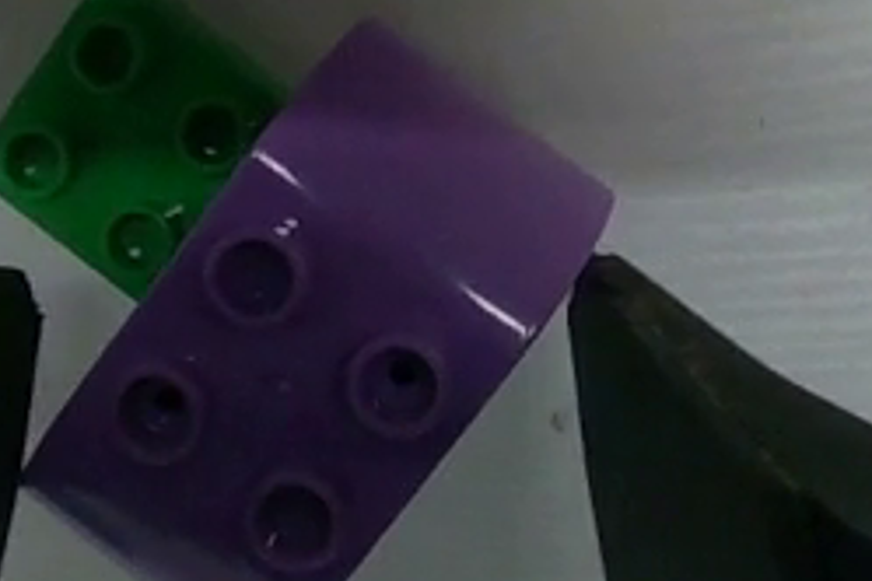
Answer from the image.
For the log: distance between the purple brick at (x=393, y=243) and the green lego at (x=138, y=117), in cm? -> 5.1 centimeters or so.
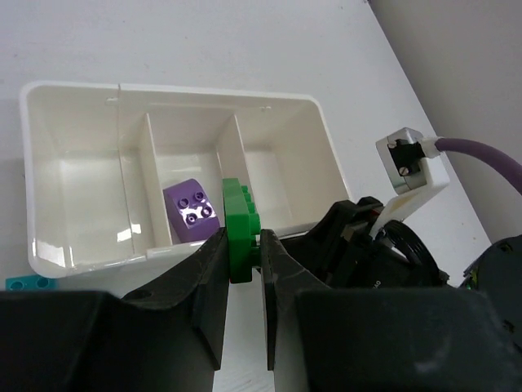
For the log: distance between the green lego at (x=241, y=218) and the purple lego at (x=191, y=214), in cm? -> 16.8 centimeters or so.
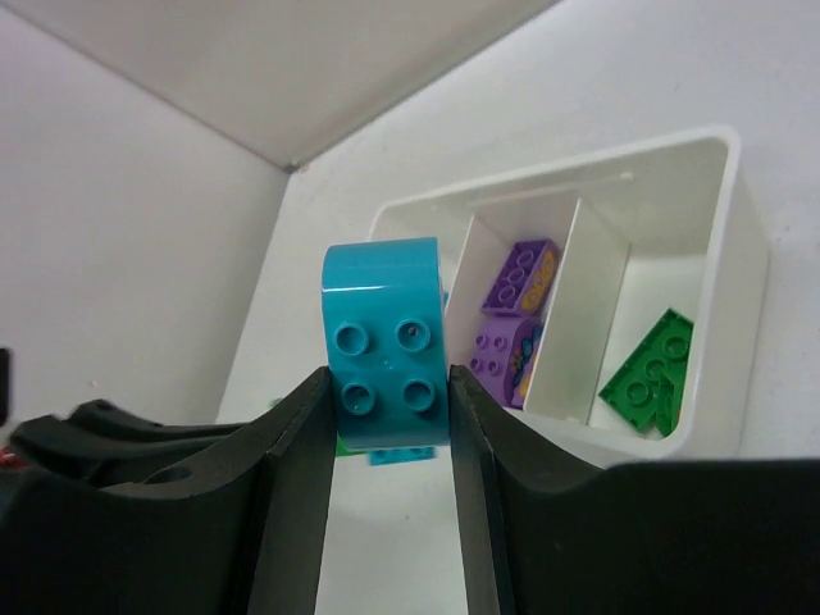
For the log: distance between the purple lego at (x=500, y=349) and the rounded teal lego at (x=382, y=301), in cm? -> 20.1 centimeters or so.
